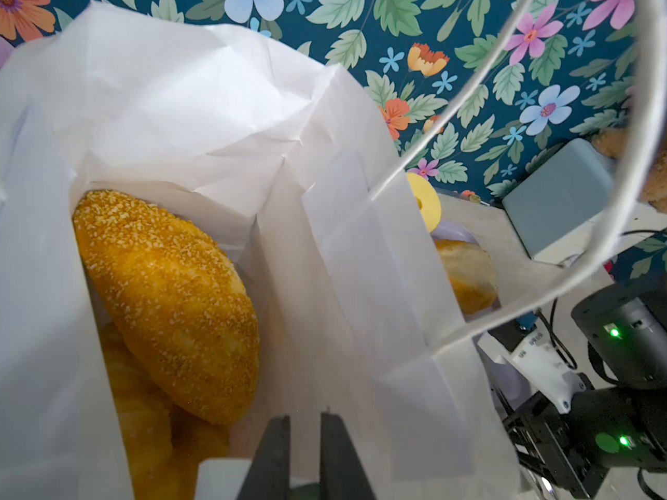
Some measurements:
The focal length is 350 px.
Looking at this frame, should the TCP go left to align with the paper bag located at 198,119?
Yes

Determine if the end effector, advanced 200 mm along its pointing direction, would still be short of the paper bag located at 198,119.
No

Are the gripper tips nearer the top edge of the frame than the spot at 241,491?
Yes

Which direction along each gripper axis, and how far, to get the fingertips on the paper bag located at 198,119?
Left: 58 mm, up: 57 mm and forward: 126 mm

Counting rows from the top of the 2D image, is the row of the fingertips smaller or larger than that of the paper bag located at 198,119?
Larger

